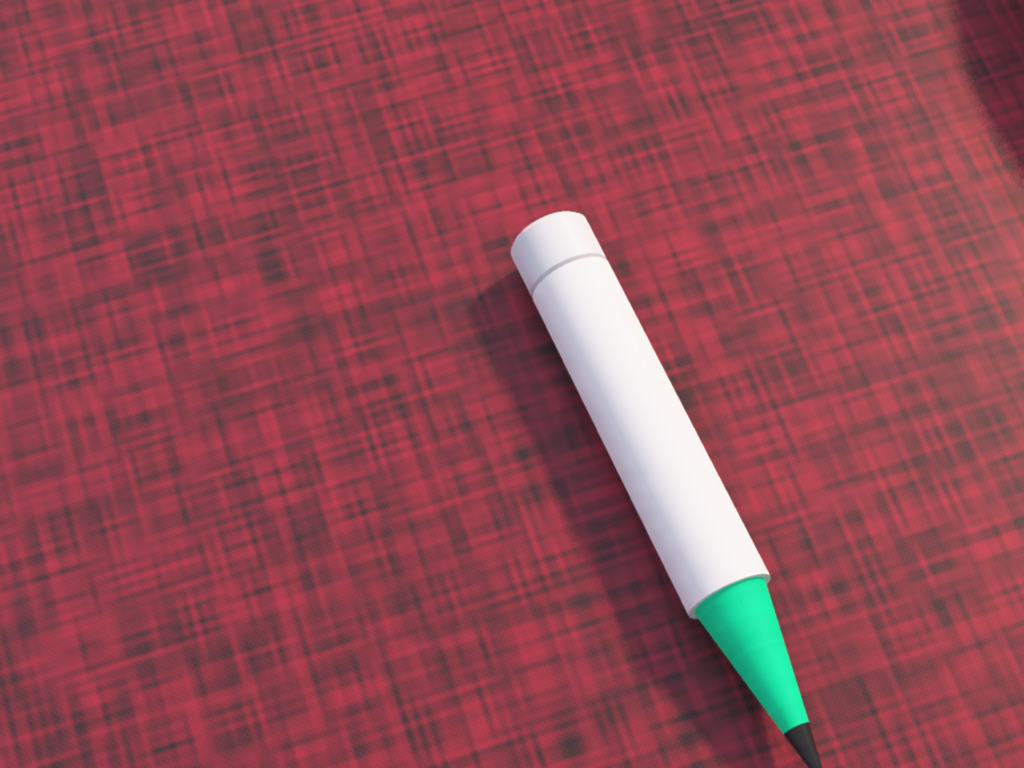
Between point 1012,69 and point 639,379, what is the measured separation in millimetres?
116

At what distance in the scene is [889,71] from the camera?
1.370 feet

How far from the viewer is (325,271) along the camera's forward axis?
398 mm

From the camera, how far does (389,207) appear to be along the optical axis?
0.404 meters

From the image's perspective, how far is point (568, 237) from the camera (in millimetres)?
382

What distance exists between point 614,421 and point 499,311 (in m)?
0.040

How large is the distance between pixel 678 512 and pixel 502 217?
0.261 feet

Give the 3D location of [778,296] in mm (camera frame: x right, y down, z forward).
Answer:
(53, -18, 395)

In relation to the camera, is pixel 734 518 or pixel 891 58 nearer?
pixel 734 518

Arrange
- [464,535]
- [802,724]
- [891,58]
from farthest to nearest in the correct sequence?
1. [891,58]
2. [464,535]
3. [802,724]

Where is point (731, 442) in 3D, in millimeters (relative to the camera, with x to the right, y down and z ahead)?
(42, 11, 381)

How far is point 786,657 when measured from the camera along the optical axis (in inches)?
13.84

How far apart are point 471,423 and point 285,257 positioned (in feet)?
0.174

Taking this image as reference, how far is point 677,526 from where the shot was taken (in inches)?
14.09

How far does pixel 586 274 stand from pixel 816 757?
0.330 feet

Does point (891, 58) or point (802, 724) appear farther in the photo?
point (891, 58)

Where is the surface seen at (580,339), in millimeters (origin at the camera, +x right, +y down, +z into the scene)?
(13, -8, 374)

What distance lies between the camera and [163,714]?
0.359 m

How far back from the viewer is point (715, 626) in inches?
13.93

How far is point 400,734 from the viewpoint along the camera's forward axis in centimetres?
35.7

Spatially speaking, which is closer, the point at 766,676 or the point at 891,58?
the point at 766,676

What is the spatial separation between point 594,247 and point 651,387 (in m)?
0.033

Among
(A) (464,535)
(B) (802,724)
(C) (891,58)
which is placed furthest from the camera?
(C) (891,58)
